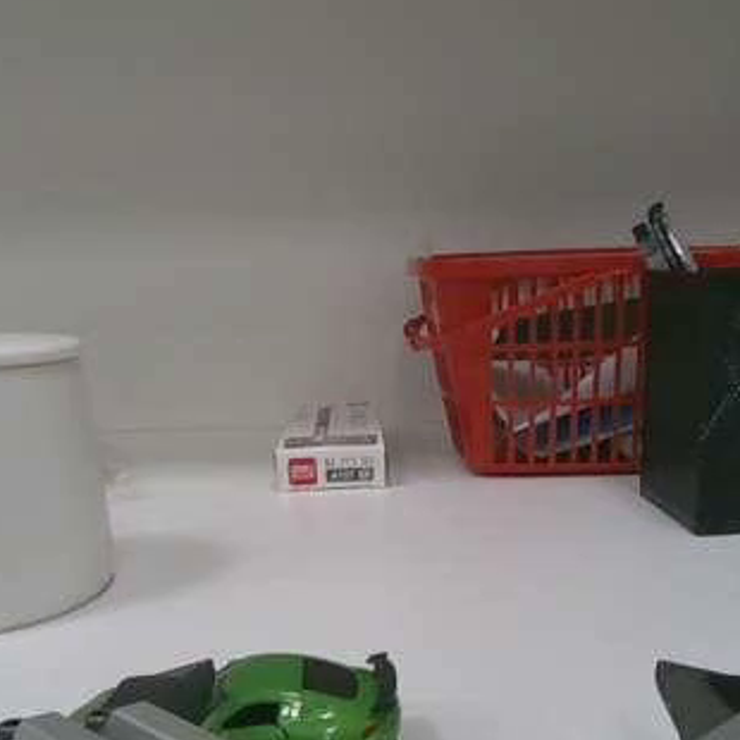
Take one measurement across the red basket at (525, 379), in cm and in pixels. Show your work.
Physical span ≈ 11.9 cm
Opposite edges: (525, 251), (525, 473)
Apparent span = 473 − 251 = 222 px
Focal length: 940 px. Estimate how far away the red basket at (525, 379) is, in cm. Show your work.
Distance = focal length × physical span / apparent span = 940 × 11.9 / 222 = 50.4 cm
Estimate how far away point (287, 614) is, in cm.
32.5
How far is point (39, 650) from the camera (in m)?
0.301
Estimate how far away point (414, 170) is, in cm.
62.3
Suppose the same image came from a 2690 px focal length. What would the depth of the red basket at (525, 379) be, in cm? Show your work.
Distance = focal length × physical span / apparent span = 2690 × 11.9 / 222 = 144.2 cm
